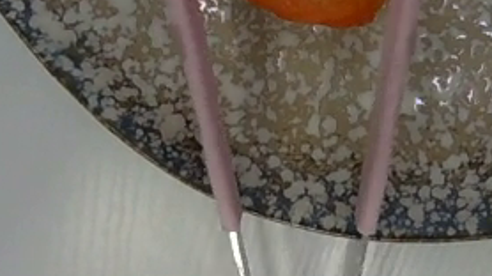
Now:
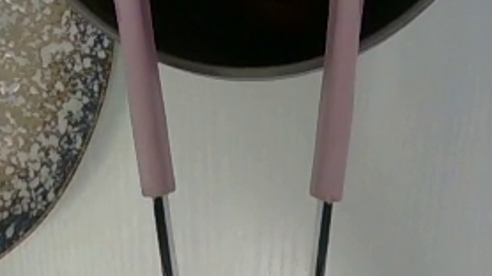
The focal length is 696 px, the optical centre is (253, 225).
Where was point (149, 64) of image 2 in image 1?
moved
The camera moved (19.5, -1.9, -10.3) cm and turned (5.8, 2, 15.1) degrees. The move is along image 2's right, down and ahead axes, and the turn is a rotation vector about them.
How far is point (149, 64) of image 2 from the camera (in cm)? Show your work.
Match in image 1: it moved, so can't triangulate
Estimated depth ≈ 12.2 cm
